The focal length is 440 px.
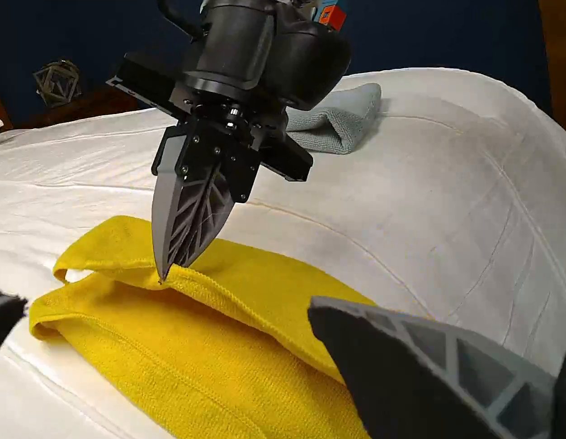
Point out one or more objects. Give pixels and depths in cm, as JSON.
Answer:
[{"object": "folded grey-blue hand towel", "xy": [345, 120], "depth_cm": 47.8}]

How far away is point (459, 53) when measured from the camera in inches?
48.53

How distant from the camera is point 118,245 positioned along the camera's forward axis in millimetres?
335

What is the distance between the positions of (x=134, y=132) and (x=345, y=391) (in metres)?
0.660

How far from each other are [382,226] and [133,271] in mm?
197

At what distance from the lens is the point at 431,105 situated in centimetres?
54.9

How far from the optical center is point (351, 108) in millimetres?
518

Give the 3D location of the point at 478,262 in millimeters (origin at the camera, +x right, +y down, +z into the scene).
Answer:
(160, 35, 388)

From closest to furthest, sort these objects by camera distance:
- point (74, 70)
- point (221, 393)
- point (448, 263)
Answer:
point (221, 393) < point (448, 263) < point (74, 70)

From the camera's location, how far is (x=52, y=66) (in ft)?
6.417

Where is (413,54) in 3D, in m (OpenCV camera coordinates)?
(0.386, -0.467, 1.303)

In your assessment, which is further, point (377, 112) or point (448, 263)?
point (377, 112)

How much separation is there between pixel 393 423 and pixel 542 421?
0.029 metres

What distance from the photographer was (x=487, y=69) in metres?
1.216

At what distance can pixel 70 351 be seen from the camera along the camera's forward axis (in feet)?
0.913

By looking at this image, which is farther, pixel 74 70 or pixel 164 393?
pixel 74 70

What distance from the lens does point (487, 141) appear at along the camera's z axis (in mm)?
501

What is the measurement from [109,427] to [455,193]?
1.107ft
